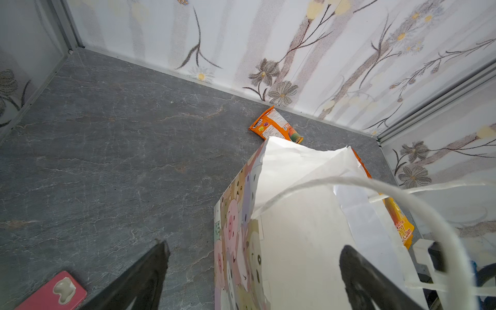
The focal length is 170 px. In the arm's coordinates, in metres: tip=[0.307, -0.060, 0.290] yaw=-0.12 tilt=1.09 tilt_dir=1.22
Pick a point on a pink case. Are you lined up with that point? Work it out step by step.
Pink case: pixel (52, 299)
Going straight down, the gripper lands at: (188, 268)
Offset right in the image ≈ -0.167 m
Offset up in the image ≈ -0.032 m
Image right, in the arm's axes = (cos(yaw), sin(yaw)) = (cos(-0.12), sin(-0.12)) = (0.993, -0.120)
Image up, in the arm's axes = (-sin(yaw), cos(yaw)) = (0.120, 0.993)
Move = offset right * image right + offset up * image up = -0.167 * (0.993, -0.120) + (-0.032) * (0.120, 0.993) = (-0.170, -0.012) m
Goal = tip + move = (0.307, -0.060) + (-0.170, -0.012) = (0.137, -0.072) m
Distance to move = sqrt((-0.170)^2 + (-0.012)^2) = 0.170 m
Lined up (within 0.02 m)? 0.170 >= 0.02, so no
